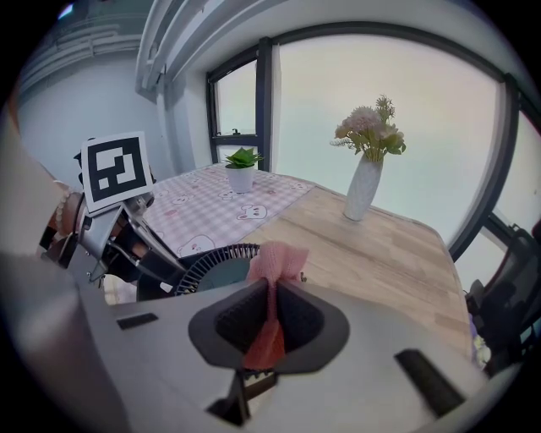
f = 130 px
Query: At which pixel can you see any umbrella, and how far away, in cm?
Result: I don't see the umbrella anywhere in the frame.
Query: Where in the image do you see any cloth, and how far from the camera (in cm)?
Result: (275, 270), 10 cm
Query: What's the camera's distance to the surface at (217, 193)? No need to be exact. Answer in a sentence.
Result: The estimated depth of the surface at (217, 193) from the camera is 47 cm.
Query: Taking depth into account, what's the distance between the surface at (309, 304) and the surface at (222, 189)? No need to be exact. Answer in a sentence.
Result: The segment joining the surface at (309, 304) and the surface at (222, 189) has a length of 53 cm.
